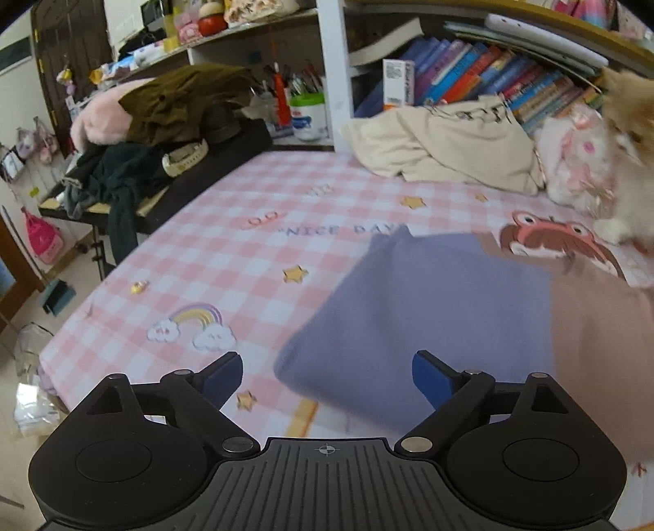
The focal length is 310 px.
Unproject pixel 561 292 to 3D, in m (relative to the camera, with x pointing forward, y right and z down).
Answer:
(0.244, 0.235, 0.011)

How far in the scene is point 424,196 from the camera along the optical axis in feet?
1.349

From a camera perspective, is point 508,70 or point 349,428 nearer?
point 349,428

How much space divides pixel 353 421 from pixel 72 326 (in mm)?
357

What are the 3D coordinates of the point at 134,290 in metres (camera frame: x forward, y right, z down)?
(0.322, -0.239, 0.010)

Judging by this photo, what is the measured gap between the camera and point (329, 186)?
1.495ft

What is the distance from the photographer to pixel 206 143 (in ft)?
1.737

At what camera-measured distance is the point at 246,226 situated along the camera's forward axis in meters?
0.393

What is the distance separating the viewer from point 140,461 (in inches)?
1.81

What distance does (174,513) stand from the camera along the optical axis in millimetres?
36

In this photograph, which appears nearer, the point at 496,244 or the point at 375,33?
the point at 496,244

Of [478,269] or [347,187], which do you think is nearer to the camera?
[478,269]

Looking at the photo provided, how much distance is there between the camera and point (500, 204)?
1.275 feet

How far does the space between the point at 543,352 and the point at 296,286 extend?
237 mm

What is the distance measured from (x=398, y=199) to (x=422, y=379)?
1.093ft

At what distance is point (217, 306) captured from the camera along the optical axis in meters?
0.292

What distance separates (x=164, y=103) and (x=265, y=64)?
448 mm

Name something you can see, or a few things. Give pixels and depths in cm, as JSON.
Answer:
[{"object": "bookshelf", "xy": [491, 78], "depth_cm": 41.3}, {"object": "cream garment", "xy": [450, 143], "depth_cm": 44.1}, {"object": "pink plush rabbit", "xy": [576, 163], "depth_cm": 32.6}, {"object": "floor", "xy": [83, 277], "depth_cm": 165.3}, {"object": "pink checked bed sheet", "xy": [229, 253], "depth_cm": 35.4}]
